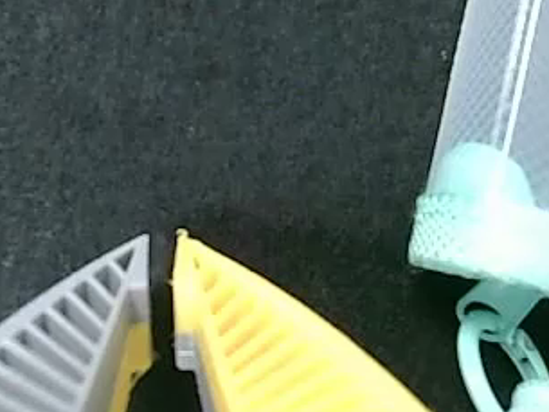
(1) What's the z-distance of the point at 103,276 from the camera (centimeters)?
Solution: Roughly 12.1 centimeters.
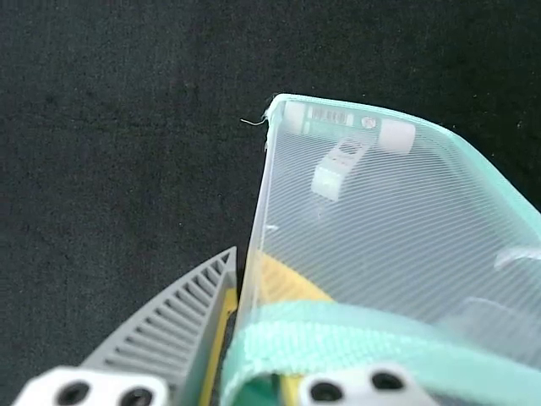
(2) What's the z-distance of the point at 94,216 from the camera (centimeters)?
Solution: Roughly 30.2 centimeters.
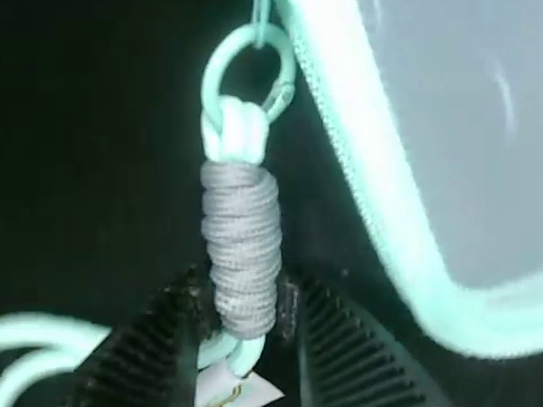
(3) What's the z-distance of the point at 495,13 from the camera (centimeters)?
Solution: Roughly 11.9 centimeters.
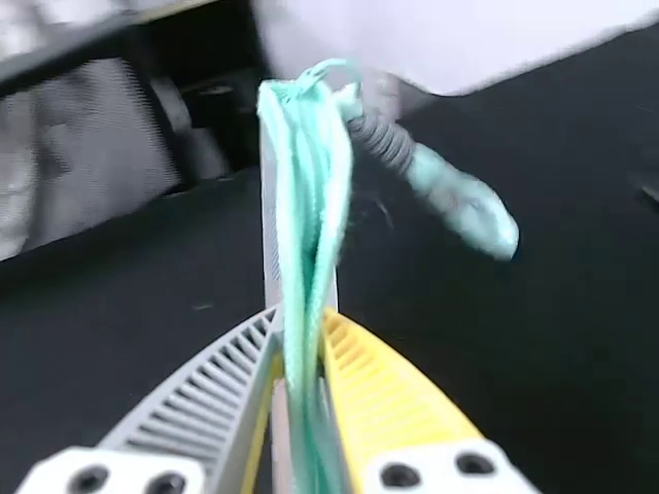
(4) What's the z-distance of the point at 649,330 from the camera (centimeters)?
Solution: Roughly 31.8 centimeters.
